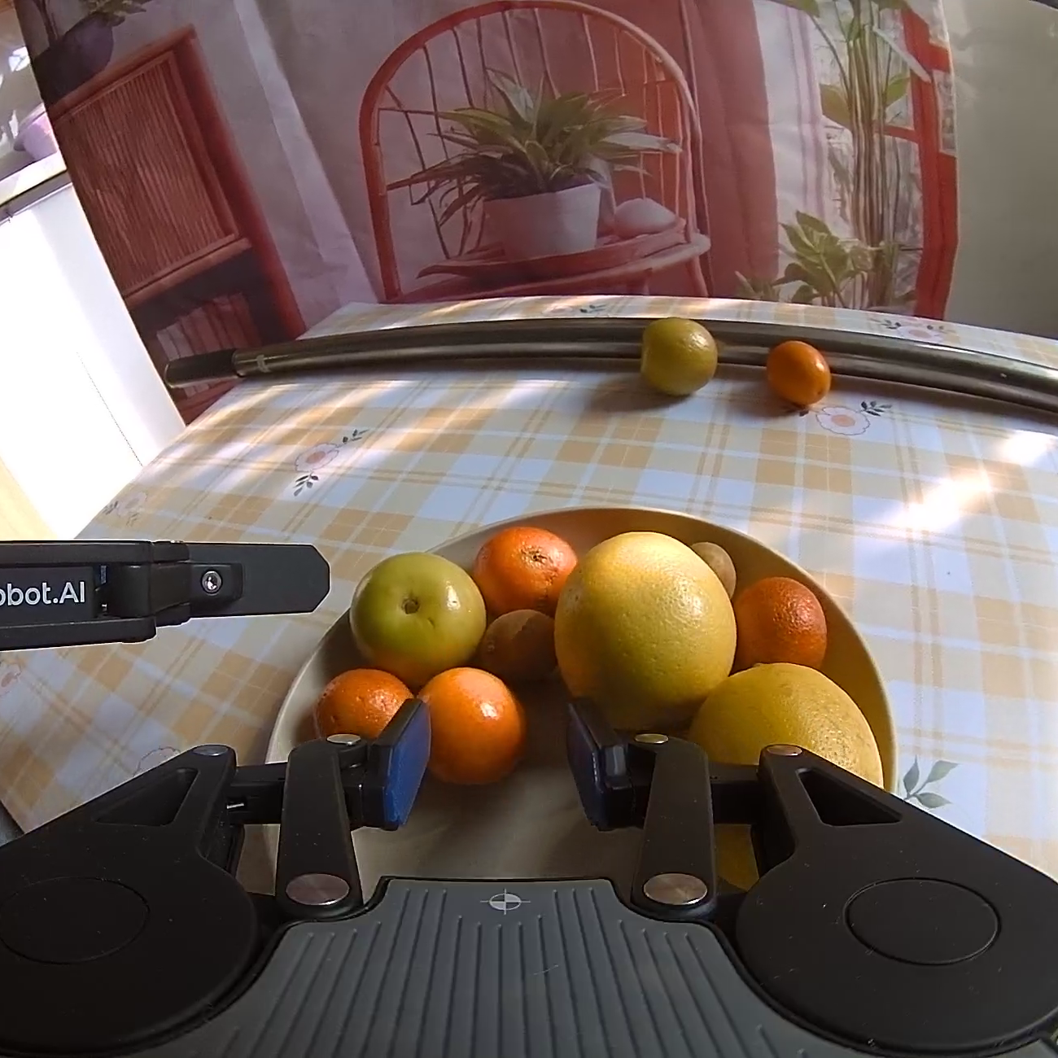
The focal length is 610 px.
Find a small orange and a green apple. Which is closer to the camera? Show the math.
Small orange: pixel (478, 718), depth: about 15.2 cm
Green apple: pixel (419, 608), depth: about 20.2 cm
Comparison: 15.2 < 20.2
Closer to the camera: small orange
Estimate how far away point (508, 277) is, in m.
0.692
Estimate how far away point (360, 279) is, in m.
0.670
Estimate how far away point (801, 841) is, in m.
0.062
